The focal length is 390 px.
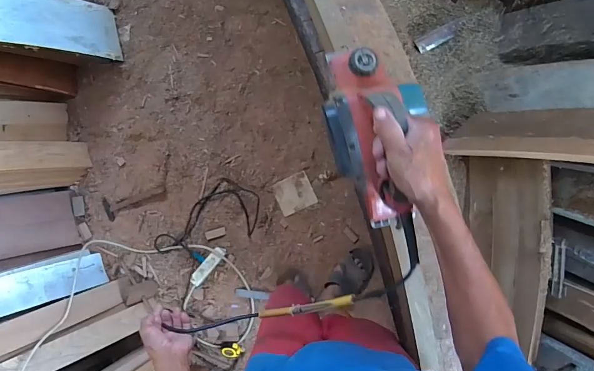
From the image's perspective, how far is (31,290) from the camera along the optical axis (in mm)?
1056

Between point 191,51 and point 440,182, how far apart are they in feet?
4.097

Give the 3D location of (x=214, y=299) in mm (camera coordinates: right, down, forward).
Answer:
(-292, 404, 1313)

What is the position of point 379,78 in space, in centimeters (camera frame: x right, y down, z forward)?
(11.8, -15.4, 53.0)

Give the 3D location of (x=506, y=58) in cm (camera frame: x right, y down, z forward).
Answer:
(59.6, -38.2, 94.5)

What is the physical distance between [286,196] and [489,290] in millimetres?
1008

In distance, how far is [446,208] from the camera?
42.2 centimetres

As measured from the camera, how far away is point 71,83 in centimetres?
136.7

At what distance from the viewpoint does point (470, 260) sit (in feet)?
1.325

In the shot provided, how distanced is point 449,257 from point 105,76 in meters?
1.456

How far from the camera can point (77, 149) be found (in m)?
1.370

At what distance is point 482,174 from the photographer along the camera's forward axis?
1.049 meters

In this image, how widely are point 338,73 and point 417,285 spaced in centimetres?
36.0

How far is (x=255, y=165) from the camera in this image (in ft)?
4.473

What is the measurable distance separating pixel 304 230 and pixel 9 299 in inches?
41.61

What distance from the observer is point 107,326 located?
1159 millimetres

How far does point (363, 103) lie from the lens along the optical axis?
51.0 cm
